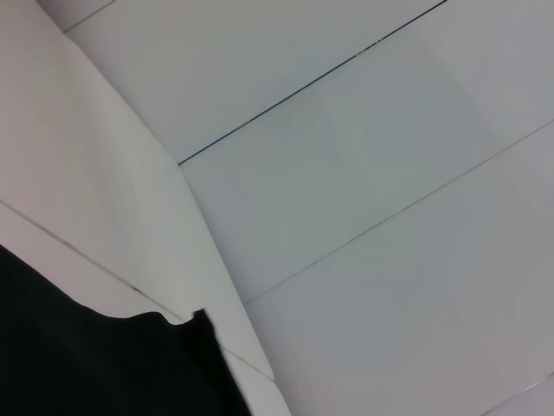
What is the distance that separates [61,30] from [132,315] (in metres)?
0.62

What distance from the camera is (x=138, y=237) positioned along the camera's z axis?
641 millimetres

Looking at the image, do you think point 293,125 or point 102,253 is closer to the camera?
point 102,253

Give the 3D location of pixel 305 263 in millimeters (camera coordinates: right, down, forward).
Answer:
(66, 100, 1010)

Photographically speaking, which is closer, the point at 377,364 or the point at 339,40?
the point at 377,364

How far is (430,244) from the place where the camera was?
3.136 feet

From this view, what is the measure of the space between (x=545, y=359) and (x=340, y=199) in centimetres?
44.1

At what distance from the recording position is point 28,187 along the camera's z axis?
0.44 metres

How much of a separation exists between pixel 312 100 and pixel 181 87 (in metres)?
0.29

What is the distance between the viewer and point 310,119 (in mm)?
1140

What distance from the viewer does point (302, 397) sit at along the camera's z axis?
0.91m

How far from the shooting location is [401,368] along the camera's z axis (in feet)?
2.90

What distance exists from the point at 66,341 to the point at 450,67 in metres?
0.97

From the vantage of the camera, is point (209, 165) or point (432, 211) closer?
point (432, 211)

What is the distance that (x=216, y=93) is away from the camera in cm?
109.7

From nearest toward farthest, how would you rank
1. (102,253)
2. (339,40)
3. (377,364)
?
(102,253) → (377,364) → (339,40)

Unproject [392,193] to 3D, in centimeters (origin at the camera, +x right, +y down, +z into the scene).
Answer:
(23.4, -3.4, 101.8)

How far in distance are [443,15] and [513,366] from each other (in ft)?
2.41

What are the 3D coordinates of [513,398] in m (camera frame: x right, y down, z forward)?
(0.374, 0.288, 0.820)

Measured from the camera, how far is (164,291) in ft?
2.02

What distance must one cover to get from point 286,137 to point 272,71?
0.460ft

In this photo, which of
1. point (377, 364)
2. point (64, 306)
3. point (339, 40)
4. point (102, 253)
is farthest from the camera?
point (339, 40)

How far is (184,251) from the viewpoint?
0.81m
